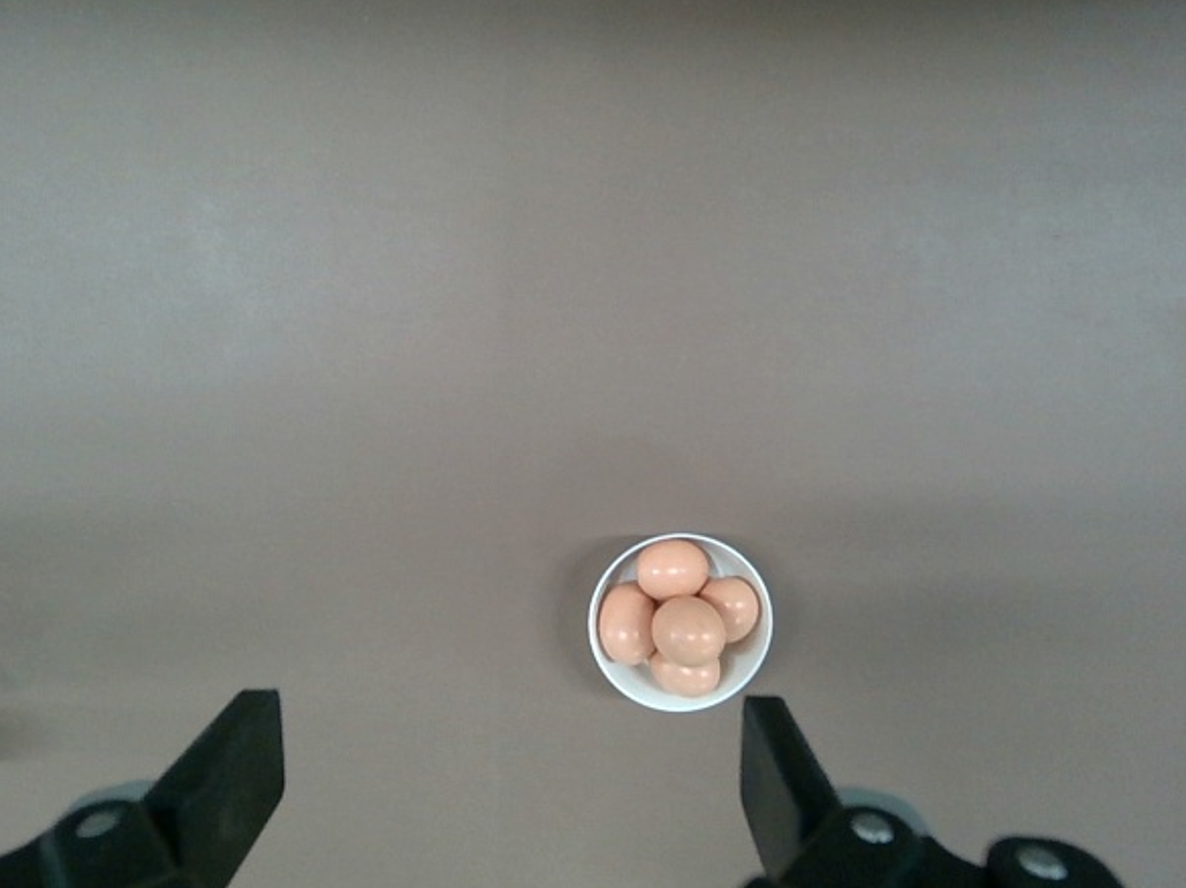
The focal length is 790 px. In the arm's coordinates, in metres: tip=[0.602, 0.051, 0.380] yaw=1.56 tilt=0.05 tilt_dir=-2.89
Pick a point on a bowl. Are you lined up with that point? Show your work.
Bowl: at (682, 694)
Going straight down, the gripper lands at: (557, 477)
Gap right in the image ~ 0.078 m
Gap up in the image ~ -0.135 m
Image right, in the arm's axes = (cos(yaw), sin(yaw)) = (cos(1.56), sin(1.56)) = (0.011, 1.000)
Image up, in the arm's axes = (-sin(yaw), cos(yaw)) = (-1.000, 0.011)
Move = gap right * image right + gap up * image up = 0.078 * (0.011, 1.000) + (-0.135) * (-1.000, 0.011) = (0.136, 0.077) m
Target = tip + move = (0.602, 0.051) + (0.136, 0.077) = (0.738, 0.128) m
Distance to move = sqrt(0.136**2 + 0.077**2) = 0.156 m
Lined up (within 0.02 m)? 0.156 >= 0.02, so no
